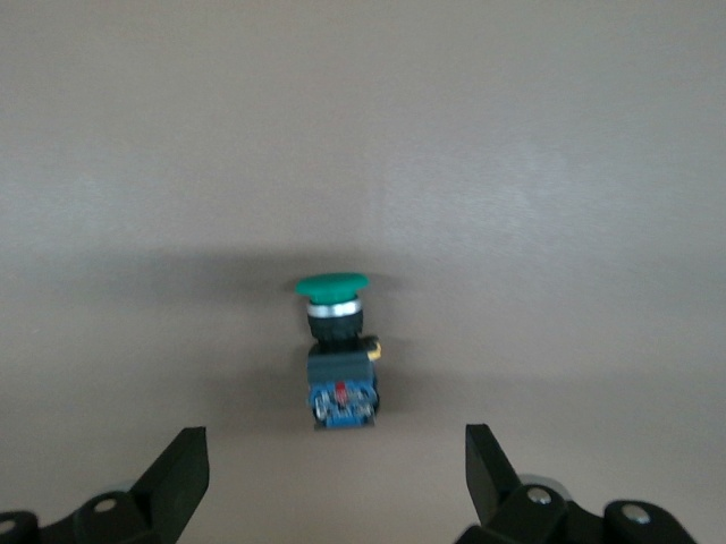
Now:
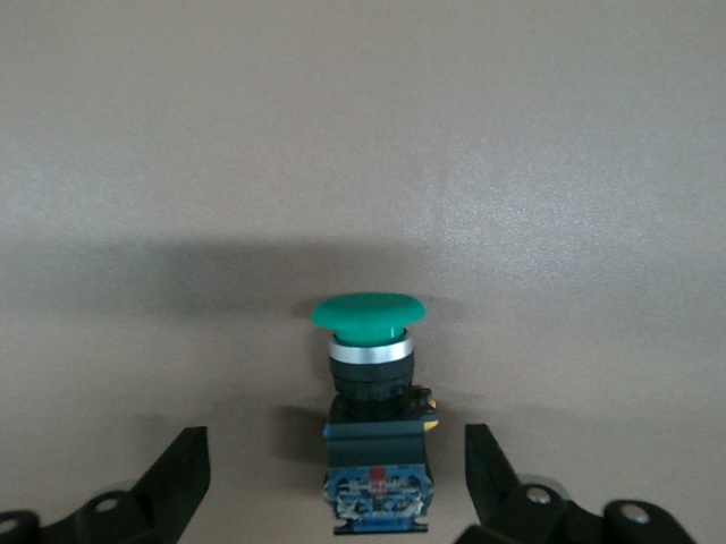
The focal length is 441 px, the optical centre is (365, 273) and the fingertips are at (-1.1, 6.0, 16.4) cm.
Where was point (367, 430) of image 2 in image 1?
[332, 359]
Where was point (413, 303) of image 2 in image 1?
[361, 276]
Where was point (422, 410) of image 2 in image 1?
[368, 347]
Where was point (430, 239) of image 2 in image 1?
[374, 235]
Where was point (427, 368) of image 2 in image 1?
[375, 323]
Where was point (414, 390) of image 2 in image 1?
[366, 337]
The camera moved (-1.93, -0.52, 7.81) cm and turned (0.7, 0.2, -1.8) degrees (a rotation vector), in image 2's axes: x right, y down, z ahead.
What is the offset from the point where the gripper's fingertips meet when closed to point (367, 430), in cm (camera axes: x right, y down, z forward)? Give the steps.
In image 1: (332, 359)
Lens distortion: small
Corrected for the turn = (332, 359) rotated by (-0.7, -0.2, 1.8) degrees = (328, 364)
Disparity in y = 364 - 430 = -66 px
Pixels from centre = 364 - 273 = 91 px
Depth = (focal length × move down - pixels from centre × move ahead) / disparity = (441 × (-0.52) - 91 × 7.81) / (-66) = (-229.32 - 710.71) / (-66) = -940.03 / (-66) = 14.2 cm
Right of the camera = (x - centre x) × depth / focal length = (367 - 365) × 14.2 / 441 = 0.1 cm
Down from the camera = (y - centre y) × depth / focal length = (430 - 273) × 14.2 / 441 = 5.1 cm
Offset = (right, down, depth) - fingertips = (0.1, 5.1, 14.2) - (-1.1, 6.0, 16.4) = (1.2, -0.9, -2.2) cm
Between the fingers? maybe
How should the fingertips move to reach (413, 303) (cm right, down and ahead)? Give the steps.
In image 1: (361, 276)
Lens distortion: small
Corrected for the turn = (361, 276) rotated by (-0.7, -0.2, 1.8) degrees = (359, 281)
Disparity in x = 359 - 413 = -54 px
Pixels from centre = 359 - 365 = -6 px
Depth = (focal length × move right - pixels from centre × move ahead) / disparity = (441 × (-1.93) - (-6) × 7.81) / (-54) = (-851.13 - (-46.86)) / (-54) = -804.27 / (-54) = 14.9 cm
Right of the camera = (x - centre x) × depth / focal length = (413 - 365) × 14.9 / 441 = 1.6 cm
Down from the camera = (y - centre y) × depth / focal length = (303 - 273) × 14.9 / 441 = 1.0 cm
Offset = (right, down, depth) - fingertips = (1.6, 1.0, 14.9) - (-1.1, 6.0, 16.4) = (2.7, -5.0, -1.5) cm
Between the fingers? no
